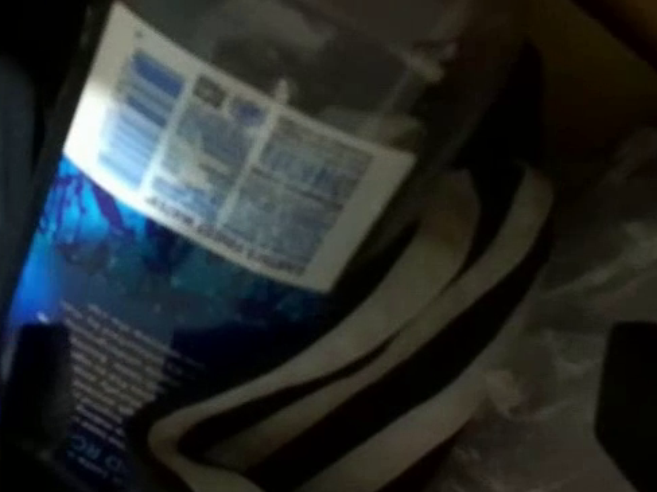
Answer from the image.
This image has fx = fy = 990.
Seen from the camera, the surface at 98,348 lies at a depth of 17.4 cm.
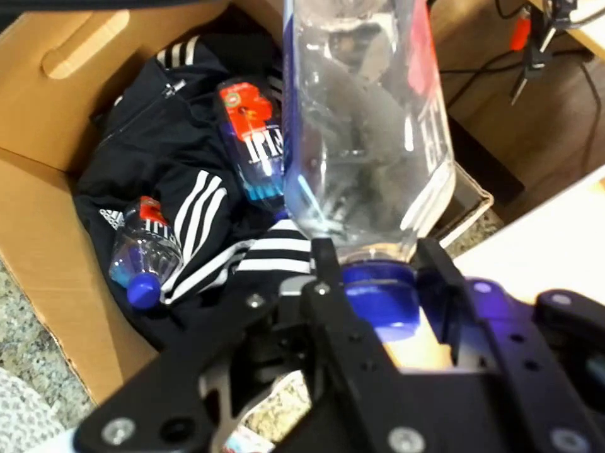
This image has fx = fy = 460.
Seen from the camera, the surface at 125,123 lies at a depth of 50.6 cm.
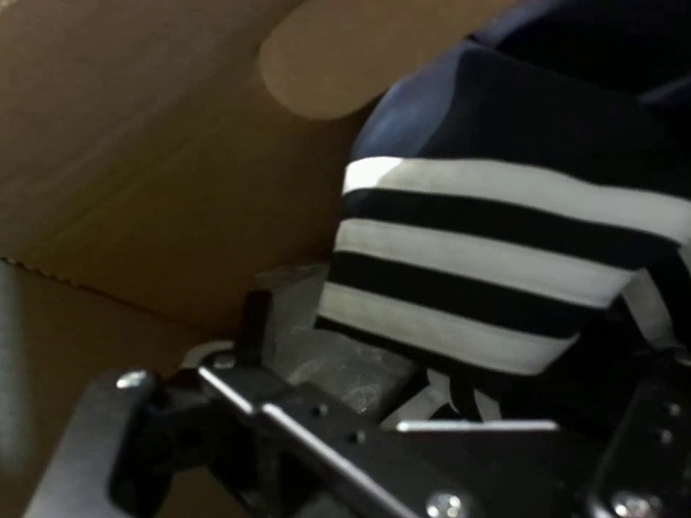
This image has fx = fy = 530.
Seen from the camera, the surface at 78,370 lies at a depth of 16.5 cm.
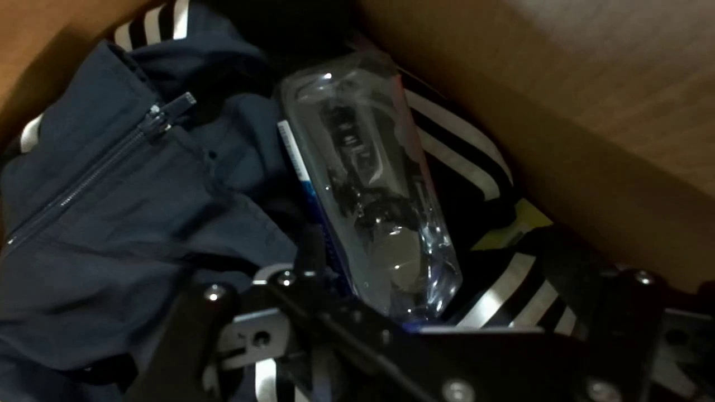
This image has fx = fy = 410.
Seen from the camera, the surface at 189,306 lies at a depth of 10.3 cm.
